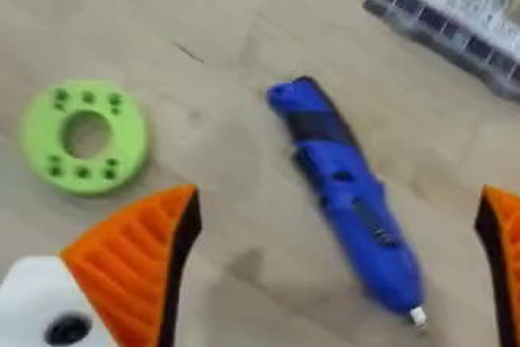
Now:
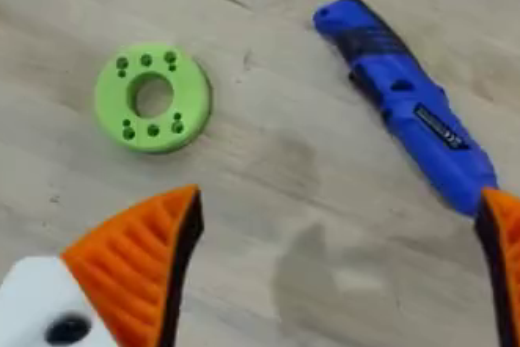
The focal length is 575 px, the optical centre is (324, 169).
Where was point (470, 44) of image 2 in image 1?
[413, 144]
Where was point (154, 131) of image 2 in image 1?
[84, 173]
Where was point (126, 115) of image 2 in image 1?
[55, 151]
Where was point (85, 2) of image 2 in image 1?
[33, 22]
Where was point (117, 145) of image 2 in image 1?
[39, 180]
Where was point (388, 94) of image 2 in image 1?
[330, 182]
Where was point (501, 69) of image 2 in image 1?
[438, 174]
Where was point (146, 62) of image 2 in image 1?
[88, 99]
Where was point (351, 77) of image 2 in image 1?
[295, 157]
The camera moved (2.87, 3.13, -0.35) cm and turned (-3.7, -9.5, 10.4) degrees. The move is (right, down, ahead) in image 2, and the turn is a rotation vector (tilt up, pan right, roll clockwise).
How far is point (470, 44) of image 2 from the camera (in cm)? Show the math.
Same point in image 1: (413, 144)
Lens distortion: small
Without the rotation = (413, 144) rotated by (3.7, 9.5, -10.4) degrees = (505, 80)
Parallax in y = 80 - 44 = 36 px
Pixels from centre = 80 - 169 = -89 px
Depth = (focal length × move down - pixels from centre × move ahead) / parallax = (575 × 3.13 - (-89) × (-0.35)) / 36 = (1799.75 - 31.15) / 36 = 1768.6 / 36 = 49.1 cm
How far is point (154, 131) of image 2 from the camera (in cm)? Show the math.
Same point in image 1: (84, 173)
Lens distortion: small
Without the rotation = (84, 173) rotated by (3.7, 9.5, -10.4) degrees = (190, 169)
Parallax in y = 169 - 131 = 38 px
Pixels from centre = 169 - 169 = 0 px
Depth = (focal length × move down - pixels from centre × move ahead) / parallax = (575 × 3.13 - 0 × (-0.35)) / 38 = (1799.75 - 0) / 38 = 1799.75 / 38 = 47.4 cm
